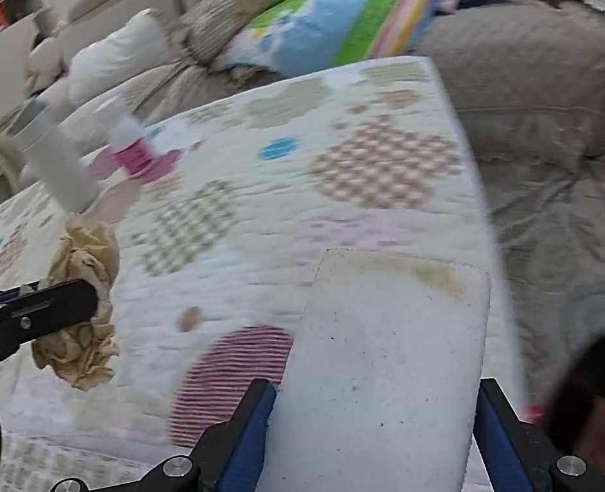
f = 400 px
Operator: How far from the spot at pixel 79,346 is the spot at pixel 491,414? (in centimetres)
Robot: The real-world distance between the spot at pixel 491,414 and the spot at pixel 79,346 is approximately 16.7 centimetres.
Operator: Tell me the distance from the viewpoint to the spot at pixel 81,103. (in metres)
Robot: In this image, the depth of the spot at pixel 81,103 is roughly 1.689 metres.
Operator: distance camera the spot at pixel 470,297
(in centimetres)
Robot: The spot at pixel 470,297 appears at a camera distance of 10.5 centimetres.
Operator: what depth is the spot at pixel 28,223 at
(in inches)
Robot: The estimated depth of the spot at pixel 28,223 from the camera is 22.5 inches.
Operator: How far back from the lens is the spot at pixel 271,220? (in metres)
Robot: Along the camera's viewing axis, the spot at pixel 271,220 is 0.322 metres out.
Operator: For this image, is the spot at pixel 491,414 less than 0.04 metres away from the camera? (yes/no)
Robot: No.
